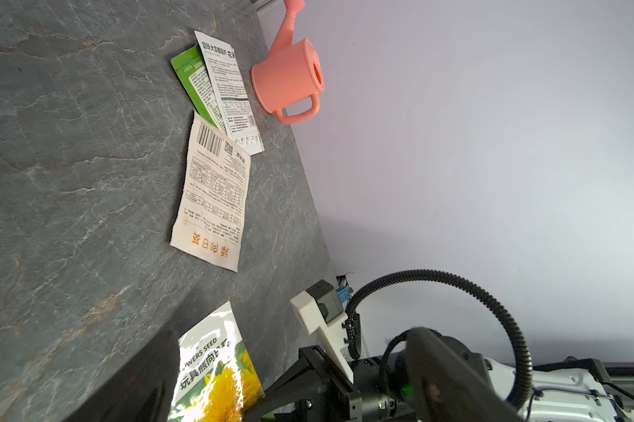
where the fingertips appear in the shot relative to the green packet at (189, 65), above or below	below
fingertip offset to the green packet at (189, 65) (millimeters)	128 left, 66 up, 321 forward
